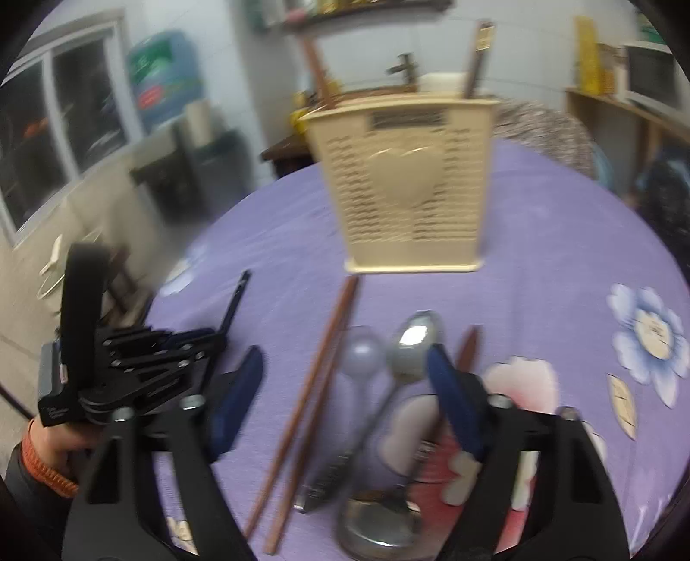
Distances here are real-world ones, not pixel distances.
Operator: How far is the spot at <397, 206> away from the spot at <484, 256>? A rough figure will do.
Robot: About 113 mm.
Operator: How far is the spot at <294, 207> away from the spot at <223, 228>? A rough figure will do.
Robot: About 132 mm.
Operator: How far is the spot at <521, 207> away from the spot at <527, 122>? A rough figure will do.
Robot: About 521 mm.
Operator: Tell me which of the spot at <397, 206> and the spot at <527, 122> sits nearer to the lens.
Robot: The spot at <397, 206>.
